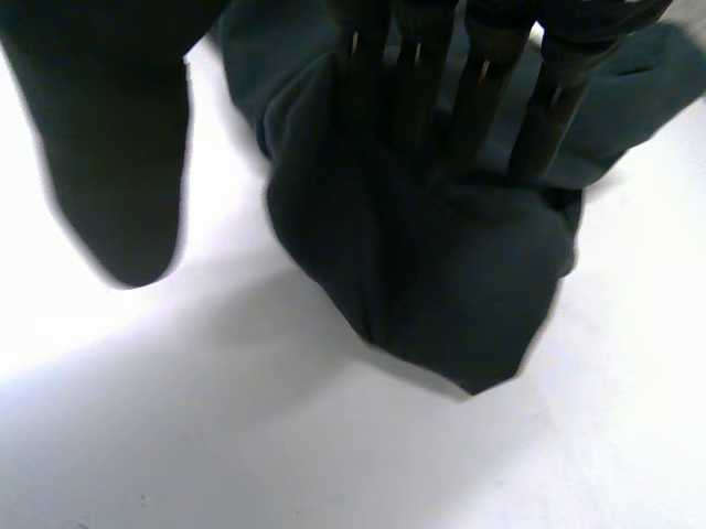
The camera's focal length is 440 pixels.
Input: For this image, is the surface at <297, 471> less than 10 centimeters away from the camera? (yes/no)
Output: no
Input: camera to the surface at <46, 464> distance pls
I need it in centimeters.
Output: 17.4
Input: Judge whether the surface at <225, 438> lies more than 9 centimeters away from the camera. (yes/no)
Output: yes
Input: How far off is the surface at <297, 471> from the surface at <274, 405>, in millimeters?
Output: 30
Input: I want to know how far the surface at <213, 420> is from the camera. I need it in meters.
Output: 0.192
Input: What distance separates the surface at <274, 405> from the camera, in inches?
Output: 7.8
